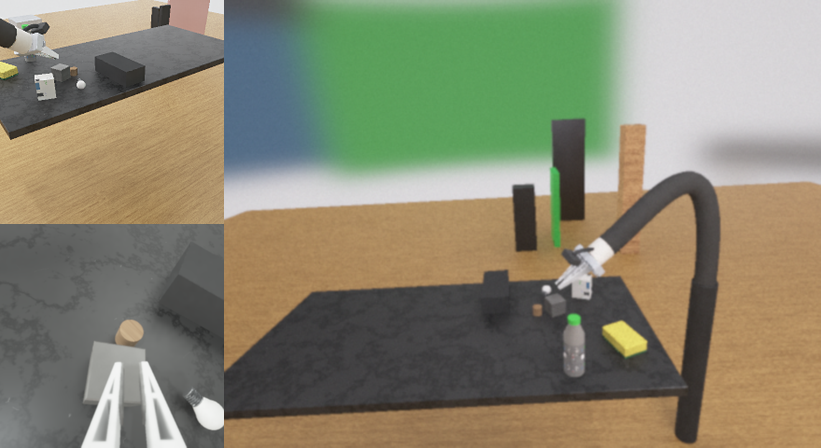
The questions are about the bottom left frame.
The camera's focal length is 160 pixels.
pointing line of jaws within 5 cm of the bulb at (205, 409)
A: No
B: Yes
A: No
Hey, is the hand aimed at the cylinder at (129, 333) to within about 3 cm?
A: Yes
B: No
A: Yes
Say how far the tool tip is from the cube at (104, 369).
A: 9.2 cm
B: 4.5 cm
B: 4.5 cm
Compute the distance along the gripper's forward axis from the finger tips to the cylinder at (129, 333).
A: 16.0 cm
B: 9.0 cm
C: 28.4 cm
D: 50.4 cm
B: 9.0 cm
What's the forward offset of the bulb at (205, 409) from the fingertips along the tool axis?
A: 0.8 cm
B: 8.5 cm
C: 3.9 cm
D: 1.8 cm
C: 3.9 cm
